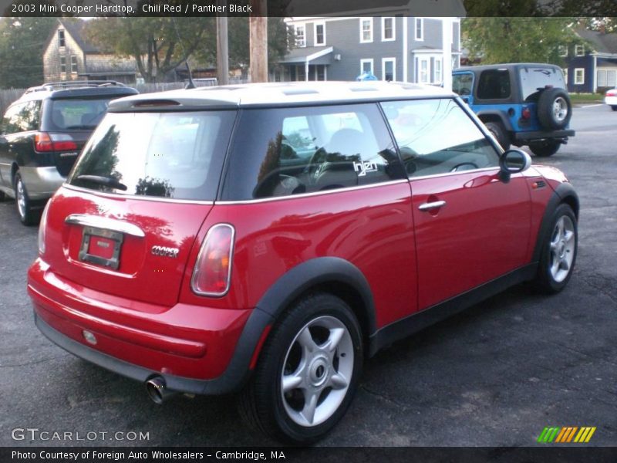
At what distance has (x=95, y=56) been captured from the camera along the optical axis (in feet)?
195

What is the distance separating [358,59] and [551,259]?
145ft

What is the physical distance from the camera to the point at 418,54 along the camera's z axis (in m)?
46.5

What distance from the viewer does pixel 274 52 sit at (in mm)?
47969

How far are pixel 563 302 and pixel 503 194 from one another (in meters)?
1.27

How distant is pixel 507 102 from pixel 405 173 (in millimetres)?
11708

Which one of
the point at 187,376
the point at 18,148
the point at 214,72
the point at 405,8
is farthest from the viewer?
the point at 214,72

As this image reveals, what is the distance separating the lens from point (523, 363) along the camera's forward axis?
4316mm

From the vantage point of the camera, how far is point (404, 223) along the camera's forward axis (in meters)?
3.89

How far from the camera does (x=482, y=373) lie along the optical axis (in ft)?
13.7

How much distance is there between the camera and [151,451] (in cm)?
338

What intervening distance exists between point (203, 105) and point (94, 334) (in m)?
1.22

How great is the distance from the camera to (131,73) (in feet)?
186

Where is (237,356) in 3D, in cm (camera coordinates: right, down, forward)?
(-31, 53, 302)

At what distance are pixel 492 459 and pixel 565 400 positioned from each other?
805 millimetres

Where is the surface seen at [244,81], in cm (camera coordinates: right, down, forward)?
(-338, -788, 3703)

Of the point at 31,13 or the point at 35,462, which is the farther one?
the point at 31,13

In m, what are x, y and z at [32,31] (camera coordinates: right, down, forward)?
(-25.95, -18.83, 66.38)

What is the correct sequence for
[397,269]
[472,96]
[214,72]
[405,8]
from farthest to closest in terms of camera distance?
1. [214,72]
2. [405,8]
3. [472,96]
4. [397,269]

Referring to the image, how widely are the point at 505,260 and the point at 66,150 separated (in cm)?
587

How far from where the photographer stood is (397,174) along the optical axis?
3963 millimetres

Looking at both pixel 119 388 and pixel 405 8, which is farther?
pixel 405 8

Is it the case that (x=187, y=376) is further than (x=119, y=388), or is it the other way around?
(x=119, y=388)
